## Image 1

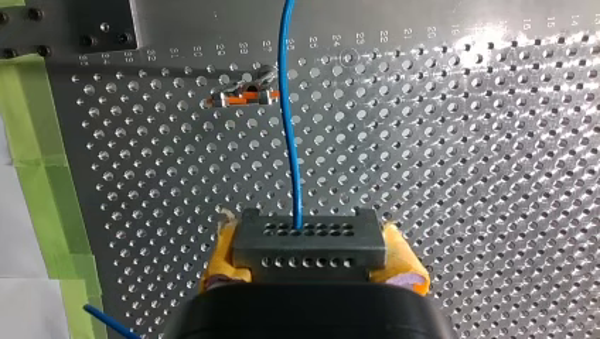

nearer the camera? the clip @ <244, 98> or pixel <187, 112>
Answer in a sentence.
It looks like the clip @ <244, 98> is nearer.
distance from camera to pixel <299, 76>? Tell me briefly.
37.3 cm.
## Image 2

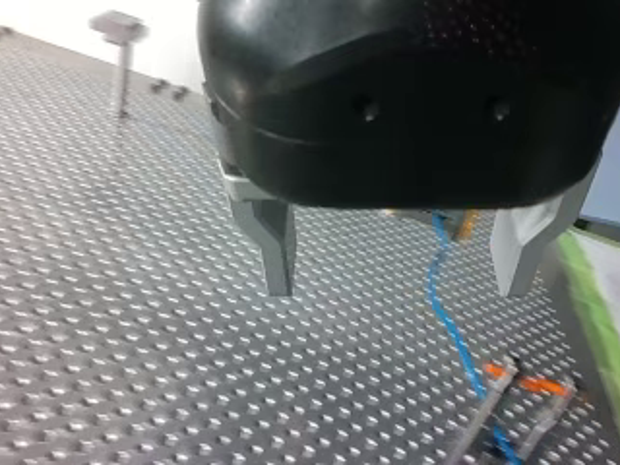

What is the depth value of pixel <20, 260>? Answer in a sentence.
It's 44.3 cm away.
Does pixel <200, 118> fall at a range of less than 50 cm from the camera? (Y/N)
N
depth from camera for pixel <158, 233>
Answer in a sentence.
That's 52.0 cm.
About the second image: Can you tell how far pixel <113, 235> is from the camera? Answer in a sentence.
It's about 50.0 cm away.
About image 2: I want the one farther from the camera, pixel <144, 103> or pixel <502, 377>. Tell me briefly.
Pixel <144, 103>, by depth.
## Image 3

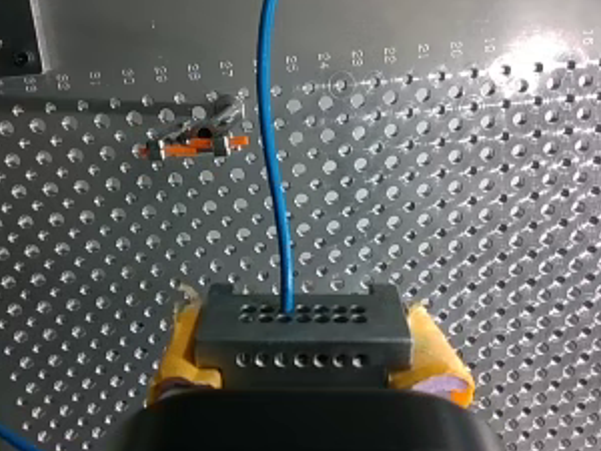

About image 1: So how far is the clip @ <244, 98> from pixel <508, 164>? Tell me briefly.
Close to 28.3 cm.
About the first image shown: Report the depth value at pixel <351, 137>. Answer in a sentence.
The depth is 38.9 cm.
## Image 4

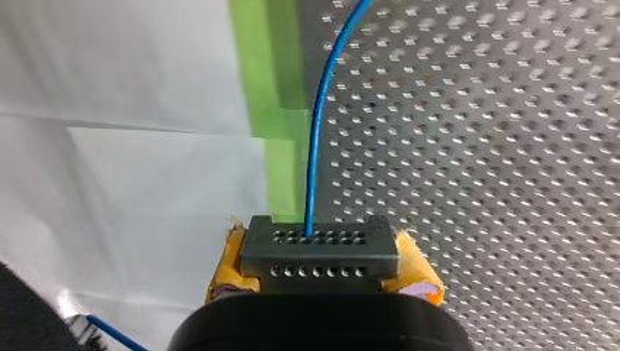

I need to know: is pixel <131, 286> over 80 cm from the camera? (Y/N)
N
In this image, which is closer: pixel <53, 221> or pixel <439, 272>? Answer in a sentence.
Pretty sure it's pixel <439, 272>.
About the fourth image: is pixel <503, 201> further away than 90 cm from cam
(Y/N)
N
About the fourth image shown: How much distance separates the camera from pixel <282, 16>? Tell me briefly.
Somewhere near 32.6 cm.
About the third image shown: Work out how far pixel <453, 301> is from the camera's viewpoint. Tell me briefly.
Close to 41.7 cm.
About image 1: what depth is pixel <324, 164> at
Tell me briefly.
Maybe 39.7 cm.
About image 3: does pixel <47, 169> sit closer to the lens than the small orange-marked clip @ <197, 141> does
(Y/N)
N
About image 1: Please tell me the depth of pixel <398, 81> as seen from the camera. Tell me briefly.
Estimated at 37.4 cm.
